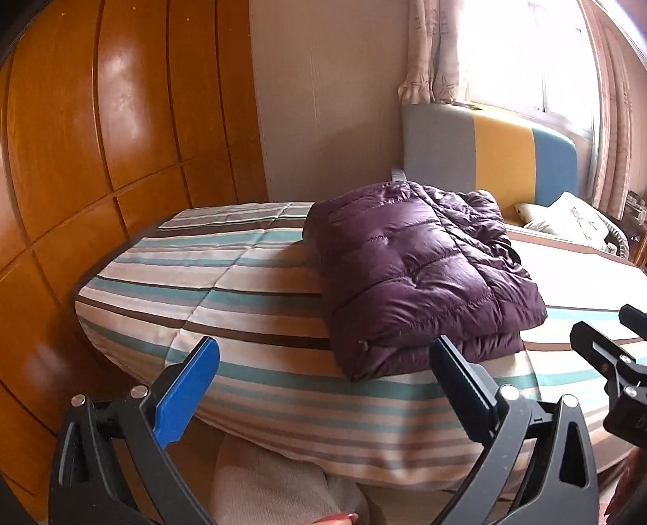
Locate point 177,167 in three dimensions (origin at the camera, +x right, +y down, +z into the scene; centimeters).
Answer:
(-64.2, -42.2, 92.5)

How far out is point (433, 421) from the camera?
0.615 ft

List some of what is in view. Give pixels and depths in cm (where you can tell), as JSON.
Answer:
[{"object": "striped bed", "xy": [224, 298], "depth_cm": 36.6}, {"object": "wooden panelled wardrobe", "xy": [96, 157]}, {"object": "purple puffer jacket", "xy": [423, 277], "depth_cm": 22.5}]

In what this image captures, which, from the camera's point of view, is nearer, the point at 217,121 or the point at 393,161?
the point at 217,121

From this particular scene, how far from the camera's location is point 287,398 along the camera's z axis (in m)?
0.22

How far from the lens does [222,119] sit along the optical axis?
1.15m

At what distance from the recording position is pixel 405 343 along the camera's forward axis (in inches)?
7.80

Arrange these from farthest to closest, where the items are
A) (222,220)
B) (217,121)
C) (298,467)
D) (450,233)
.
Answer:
(217,121), (222,220), (450,233), (298,467)

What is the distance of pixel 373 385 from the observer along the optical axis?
22.9cm

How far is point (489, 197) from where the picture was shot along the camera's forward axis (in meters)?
0.34

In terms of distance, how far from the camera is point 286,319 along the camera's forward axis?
0.32 meters

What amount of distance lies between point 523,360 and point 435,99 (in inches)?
54.00

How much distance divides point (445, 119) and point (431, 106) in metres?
0.10

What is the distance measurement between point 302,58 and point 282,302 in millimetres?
1586

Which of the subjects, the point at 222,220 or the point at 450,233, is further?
the point at 222,220

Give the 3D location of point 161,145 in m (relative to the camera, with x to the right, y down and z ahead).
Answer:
(-0.666, -0.489, 0.805)

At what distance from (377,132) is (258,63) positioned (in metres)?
0.94

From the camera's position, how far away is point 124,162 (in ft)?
2.13
